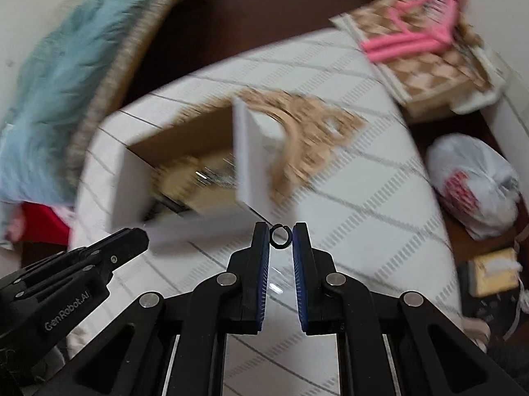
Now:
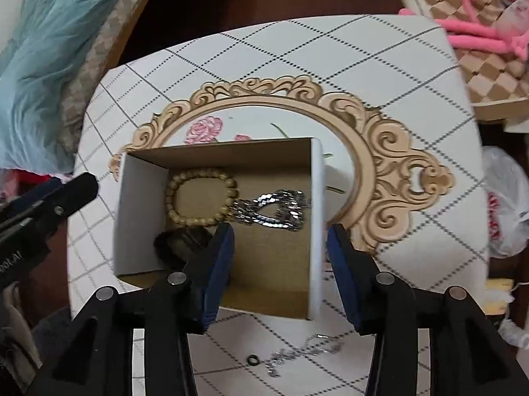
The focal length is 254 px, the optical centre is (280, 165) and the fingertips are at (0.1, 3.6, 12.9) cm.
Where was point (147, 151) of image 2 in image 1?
[135, 144]
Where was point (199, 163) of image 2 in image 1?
[172, 151]
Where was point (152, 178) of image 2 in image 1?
[139, 168]
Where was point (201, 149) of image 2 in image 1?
[170, 134]
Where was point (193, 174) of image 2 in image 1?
[169, 162]
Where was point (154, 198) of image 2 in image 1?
[141, 185]
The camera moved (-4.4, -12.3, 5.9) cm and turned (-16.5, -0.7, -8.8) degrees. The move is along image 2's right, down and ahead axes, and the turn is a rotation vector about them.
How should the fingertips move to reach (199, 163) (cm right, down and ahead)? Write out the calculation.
Same point in image 1: (172, 151)
Lens distortion: small
Without the rotation = (172, 151) rotated by (16.5, 0.7, 8.8) degrees = (178, 57)
Shift in y = 57 − 163 = -106 px
Pixels from centre = 57 − 165 = -108 px
Depth = (focal length × move down − pixels from centre × move ahead) ÷ shift = (254 × (-12.3) − (-108) × 5.9) ÷ (-106) = (-3124.2 − (-637.2)) ÷ (-106) = -2487 ÷ (-106) = 23.5 cm
Right of the camera ≈ -7.7 cm
Down from the camera ≈ -0.2 cm
Offset = (right, down, depth) − fingertips = (-7.7, -0.2, 23.5) − (0.1, 3.6, 12.9) = (-7.8, -3.8, 10.6) cm
Between the fingers? no
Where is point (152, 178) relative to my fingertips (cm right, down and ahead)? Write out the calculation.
Same point in image 1: (139, 168)
Lens distortion: large, but it has little effect on this depth
Without the rotation = (139, 168) rotated by (16.5, 0.7, 8.8) degrees = (143, 71)
Shift in y = 71 − 178 = -107 px
Pixels from centre = 71 − 165 = -94 px
Depth = (focal length × move down − pixels from centre × move ahead) ÷ shift = (254 × (-12.3) − (-94) × 5.9) ÷ (-107) = (-3124.2 − (-554.6)) ÷ (-107) = -2569.6 ÷ (-107) = 24.0 cm
Right of the camera ≈ -13.4 cm
Down from the camera ≈ 1.3 cm
Offset = (right, down, depth) − fingertips = (-13.4, 1.3, 24.0) − (0.1, 3.6, 12.9) = (-13.5, -2.3, 11.1) cm
Between the fingers? no
